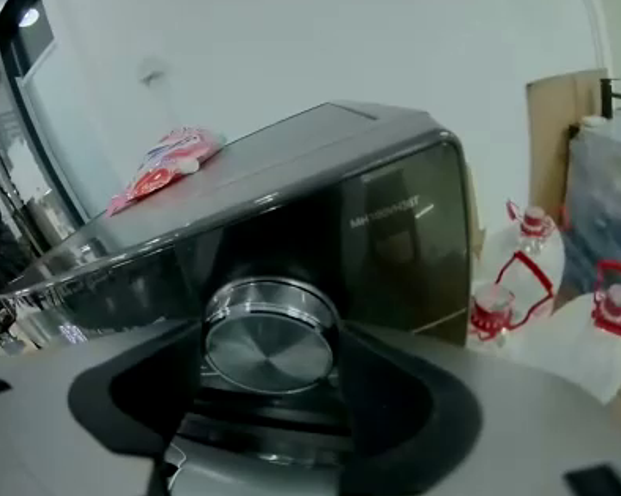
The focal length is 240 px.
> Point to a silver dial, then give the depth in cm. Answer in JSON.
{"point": [268, 339], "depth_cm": 8.9}
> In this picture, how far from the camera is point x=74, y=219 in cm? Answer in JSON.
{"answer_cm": 124.0}
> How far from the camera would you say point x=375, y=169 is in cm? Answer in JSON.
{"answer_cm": 8.7}
